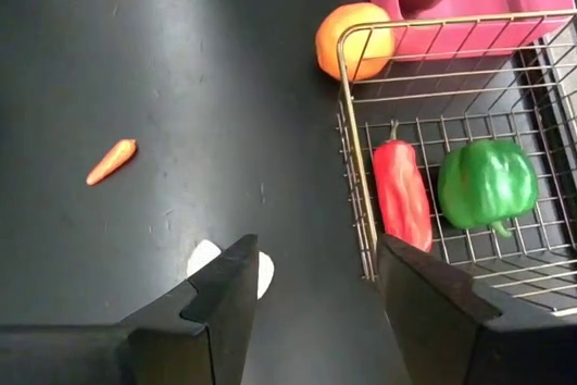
A tight bounding box around the red pepper at (401, 194) must grow to also include the green pepper at (488, 185). Which side edge has to be pushed outward, the left or right one? Right.
If the green pepper at (488, 185) had been mistakenly moved to exactly where the red pepper at (401, 194) is, which way would it need to go back in the image, left or right? Right.
